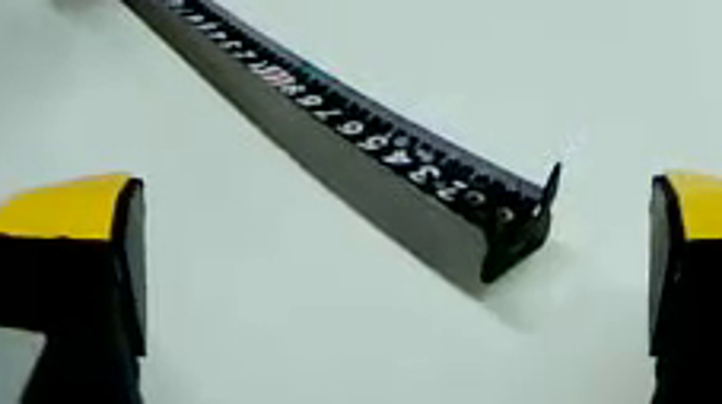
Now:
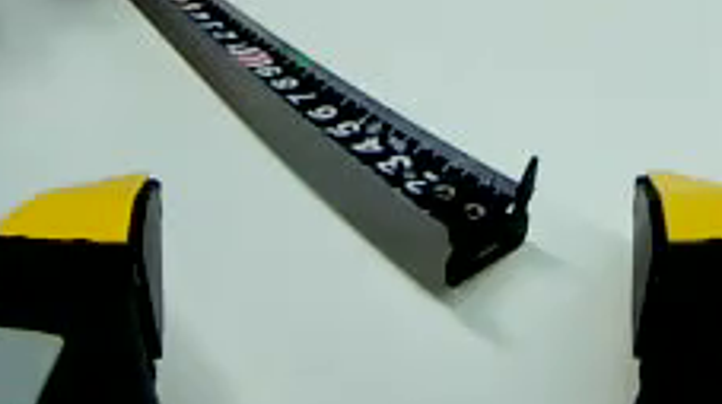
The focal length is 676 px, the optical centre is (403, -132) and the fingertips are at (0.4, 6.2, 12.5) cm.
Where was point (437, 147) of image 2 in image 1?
[463, 157]
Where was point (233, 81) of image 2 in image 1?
[257, 98]
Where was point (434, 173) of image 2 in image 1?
[463, 182]
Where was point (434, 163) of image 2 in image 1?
[461, 172]
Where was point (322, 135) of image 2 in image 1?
[353, 149]
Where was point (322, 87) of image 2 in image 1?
[347, 104]
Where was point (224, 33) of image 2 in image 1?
[243, 52]
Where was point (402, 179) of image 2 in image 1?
[433, 188]
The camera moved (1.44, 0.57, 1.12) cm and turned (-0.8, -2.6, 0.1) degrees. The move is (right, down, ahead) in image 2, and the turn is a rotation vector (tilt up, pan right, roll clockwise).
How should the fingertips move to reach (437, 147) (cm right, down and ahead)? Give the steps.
Same point in image 1: (463, 157)
Lens distortion: noticeable, but triangulation still works here
Without the rotation = (463, 157) rotated by (0.8, 2.6, -0.1) degrees = (494, 147)
Shift in x = 494 - 437 = 57 px
Pixels from centre = 494 - 403 = 91 px
Depth = (focal length × move right - pixels from centre × move ahead) / shift = (676 × 1.44 - 91 × 1.12) / 57 = (973.44 - 101.92) / 57 = 871.52 / 57 = 15.3 cm
Right of the camera ≈ 0.8 cm
Down from the camera ≈ 6.7 cm
From the fingertips = (right, down, depth) - fingertips = (0.8, 6.7, 15.3) - (0.4, 6.2, 12.5) = (0.4, 0.5, 2.8) cm
Between the fingers? no
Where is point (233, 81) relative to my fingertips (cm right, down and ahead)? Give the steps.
Same point in image 1: (257, 98)
Lens distortion: noticeable, but triangulation still works here
Without the rotation = (257, 98) rotated by (0.8, 2.6, -0.1) degrees = (290, 86)
Shift in x = 290 - 233 = 57 px
Pixels from centre = 290 - 403 = -113 px
Depth = (focal length × move right - pixels from centre × move ahead) / shift = (676 × 1.44 - (-113) × 1.12) / 57 = (973.44 - (-126.56)) / 57 = 1100 / 57 = 19.3 cm
Right of the camera ≈ -5.1 cm
Down from the camera ≈ 6.4 cm
From the fingertips = (right, down, depth) - fingertips = (-5.1, 6.4, 19.3) - (0.4, 6.2, 12.5) = (-5.5, 0.2, 6.8) cm
Between the fingers? no
